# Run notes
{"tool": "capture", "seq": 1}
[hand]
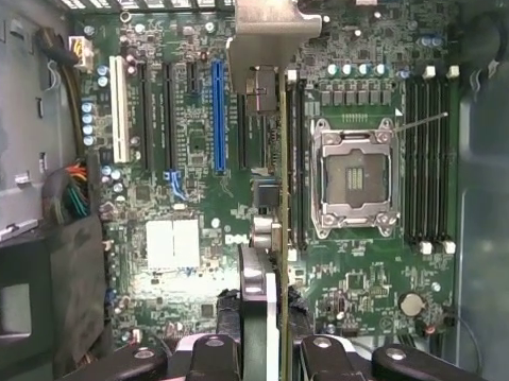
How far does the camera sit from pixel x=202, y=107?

Roughly 35.1 cm.

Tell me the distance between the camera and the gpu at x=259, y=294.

Roughly 13.1 cm.

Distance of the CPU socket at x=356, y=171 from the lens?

Roughly 36.2 cm.

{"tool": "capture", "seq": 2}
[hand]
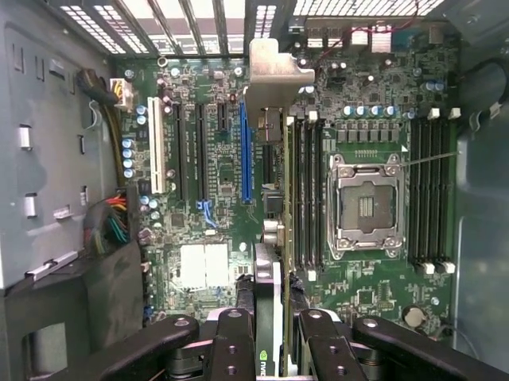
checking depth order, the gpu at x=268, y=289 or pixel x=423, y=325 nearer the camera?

The gpu at x=268, y=289.

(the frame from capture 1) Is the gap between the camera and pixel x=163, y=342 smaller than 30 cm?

No.

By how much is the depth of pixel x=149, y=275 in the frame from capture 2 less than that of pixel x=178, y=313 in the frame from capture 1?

6.8 cm.

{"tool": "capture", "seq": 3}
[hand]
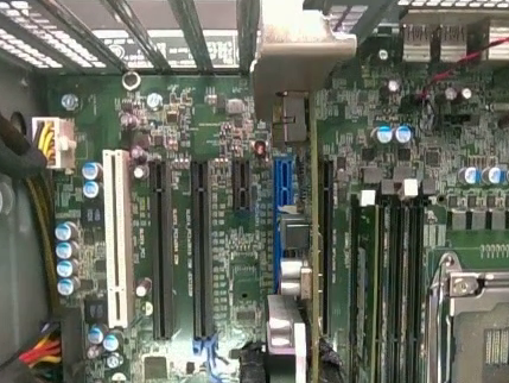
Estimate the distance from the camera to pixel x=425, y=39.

Roughly 22.2 cm.

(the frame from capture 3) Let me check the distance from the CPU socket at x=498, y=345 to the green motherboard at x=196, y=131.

Roughly 19.5 cm.

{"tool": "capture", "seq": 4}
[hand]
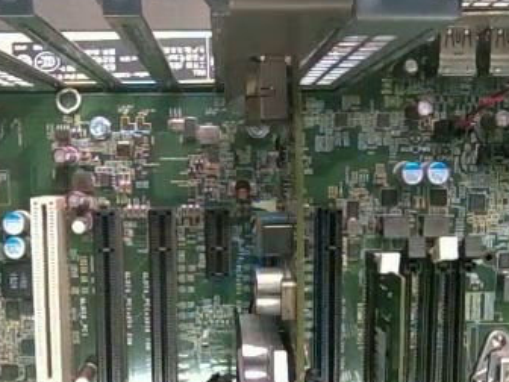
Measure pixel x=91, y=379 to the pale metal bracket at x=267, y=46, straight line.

Roughly 14.5 cm.

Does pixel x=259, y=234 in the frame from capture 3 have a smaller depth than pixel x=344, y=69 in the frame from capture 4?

No.

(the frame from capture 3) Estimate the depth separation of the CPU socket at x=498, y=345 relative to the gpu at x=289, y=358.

Roughly 11.5 cm.

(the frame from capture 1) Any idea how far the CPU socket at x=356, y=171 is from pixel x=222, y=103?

Roughly 12.8 cm.

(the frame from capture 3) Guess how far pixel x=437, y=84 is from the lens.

Roughly 23.7 cm.

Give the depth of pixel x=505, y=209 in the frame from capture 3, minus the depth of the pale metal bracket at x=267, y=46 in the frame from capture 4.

9.7 cm.

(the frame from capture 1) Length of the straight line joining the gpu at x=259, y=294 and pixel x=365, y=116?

Roughly 26.4 cm.

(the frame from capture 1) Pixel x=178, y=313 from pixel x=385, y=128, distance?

Roughly 24.1 cm.

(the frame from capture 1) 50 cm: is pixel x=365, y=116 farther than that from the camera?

No.

